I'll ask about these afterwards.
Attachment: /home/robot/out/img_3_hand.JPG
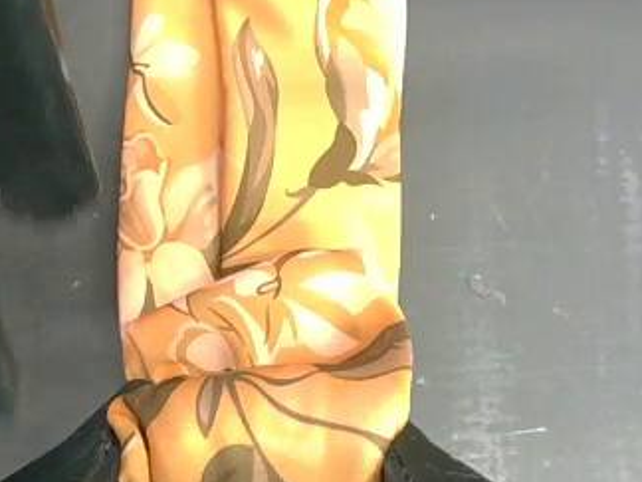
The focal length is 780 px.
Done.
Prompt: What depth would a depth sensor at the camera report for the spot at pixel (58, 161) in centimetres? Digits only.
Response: 11.0

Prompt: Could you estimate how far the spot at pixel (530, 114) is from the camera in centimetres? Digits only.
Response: 16.1

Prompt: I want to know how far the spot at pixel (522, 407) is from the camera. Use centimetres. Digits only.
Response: 15.1

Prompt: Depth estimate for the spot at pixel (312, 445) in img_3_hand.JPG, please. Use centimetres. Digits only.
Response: 11.1

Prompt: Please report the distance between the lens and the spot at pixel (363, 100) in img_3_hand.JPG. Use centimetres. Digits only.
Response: 14.9

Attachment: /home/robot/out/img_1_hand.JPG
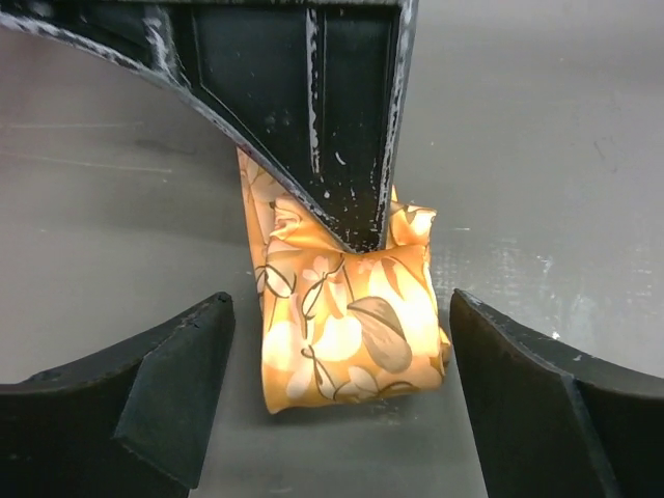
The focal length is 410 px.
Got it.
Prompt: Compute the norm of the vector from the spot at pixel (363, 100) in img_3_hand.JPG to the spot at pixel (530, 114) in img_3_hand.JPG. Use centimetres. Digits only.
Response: 3.6

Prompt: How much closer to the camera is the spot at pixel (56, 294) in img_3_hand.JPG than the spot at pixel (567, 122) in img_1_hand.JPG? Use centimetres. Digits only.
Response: 3.4

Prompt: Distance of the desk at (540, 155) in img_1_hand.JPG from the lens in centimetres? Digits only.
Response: 17.6

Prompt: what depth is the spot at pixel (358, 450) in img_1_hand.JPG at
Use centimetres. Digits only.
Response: 14.1

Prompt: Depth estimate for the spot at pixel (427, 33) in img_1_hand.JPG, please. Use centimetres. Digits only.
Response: 19.3

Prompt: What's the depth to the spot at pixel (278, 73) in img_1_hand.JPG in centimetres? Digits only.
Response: 10.6

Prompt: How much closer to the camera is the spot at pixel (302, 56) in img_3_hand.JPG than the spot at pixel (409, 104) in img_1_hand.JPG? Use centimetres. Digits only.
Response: 3.2

